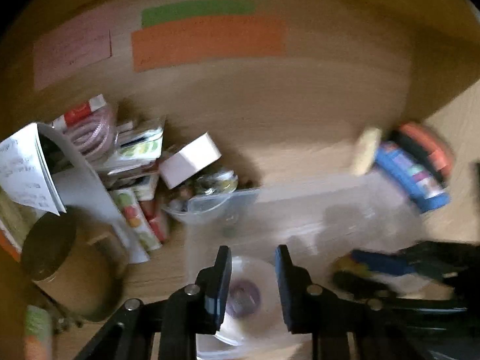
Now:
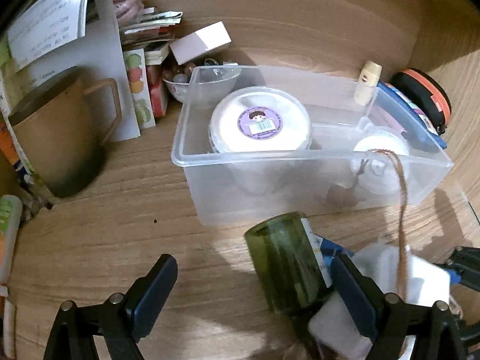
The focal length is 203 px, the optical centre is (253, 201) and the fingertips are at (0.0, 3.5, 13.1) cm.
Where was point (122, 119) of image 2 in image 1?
[128, 253]
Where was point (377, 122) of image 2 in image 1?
[376, 208]
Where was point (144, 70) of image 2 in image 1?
[138, 207]
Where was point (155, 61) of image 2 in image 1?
[146, 196]
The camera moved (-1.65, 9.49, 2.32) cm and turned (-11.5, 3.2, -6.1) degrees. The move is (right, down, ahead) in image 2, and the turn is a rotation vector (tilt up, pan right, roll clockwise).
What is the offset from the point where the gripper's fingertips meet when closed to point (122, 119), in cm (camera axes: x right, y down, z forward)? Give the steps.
In image 1: (128, 253)
Lens distortion: too large to triangulate
Depth ≈ 18.3 cm
Right of the camera ≈ -15.1 cm
Down from the camera ≈ -9.4 cm
Offset = (right, down, depth) - fingertips = (-15.1, -9.4, 18.3) - (0.0, 3.5, 13.1) = (-15.1, -12.9, 5.2) cm
Between the fingers? no
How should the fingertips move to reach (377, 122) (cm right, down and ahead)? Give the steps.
In image 1: (376, 208)
Lens distortion: too large to triangulate
Depth ≈ 24.2 cm
Right of the camera ≈ 18.2 cm
Down from the camera ≈ -11.6 cm
Offset = (right, down, depth) - fingertips = (18.2, -11.6, 24.2) - (0.0, 3.5, 13.1) = (18.2, -15.1, 11.1) cm
Between the fingers? no
